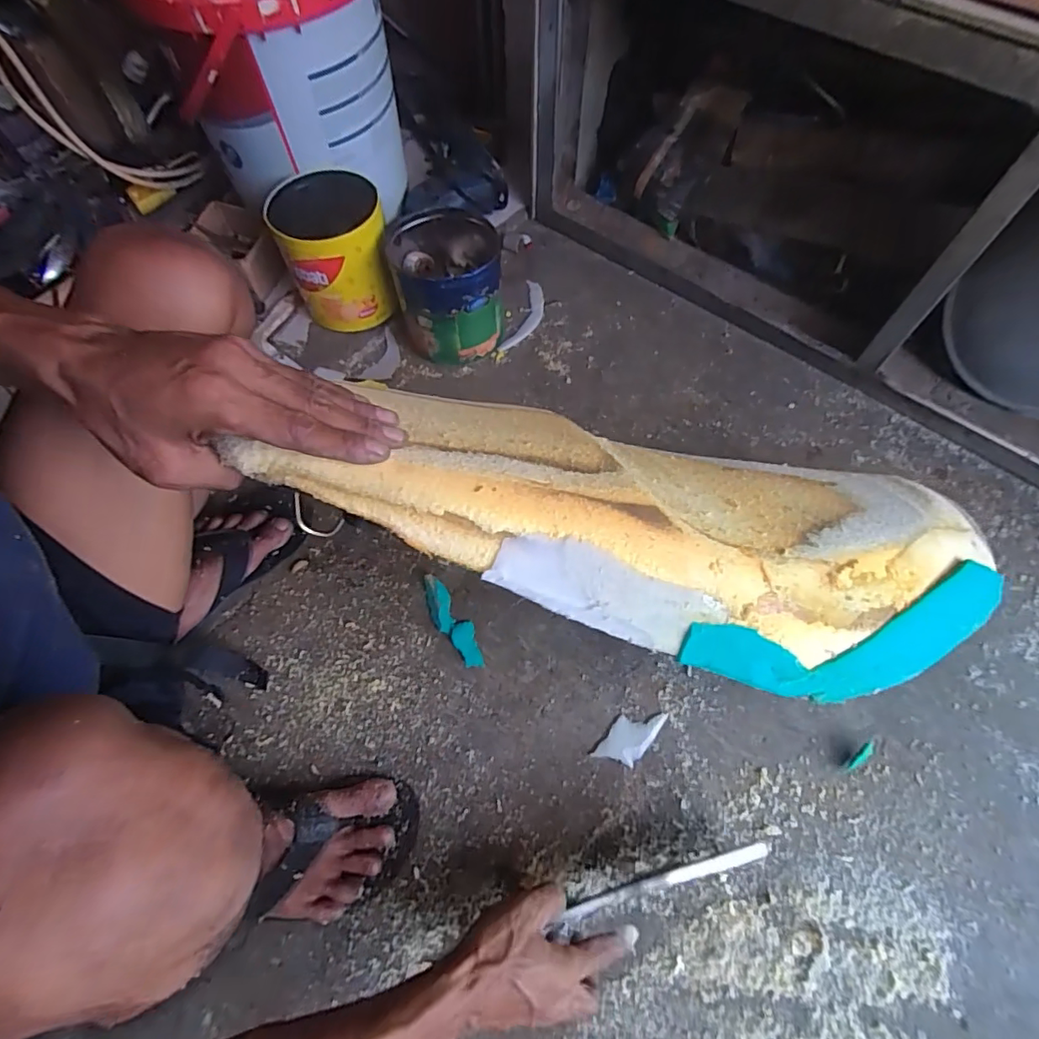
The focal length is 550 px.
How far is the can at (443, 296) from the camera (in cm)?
79.1
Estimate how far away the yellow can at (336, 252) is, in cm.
79.5
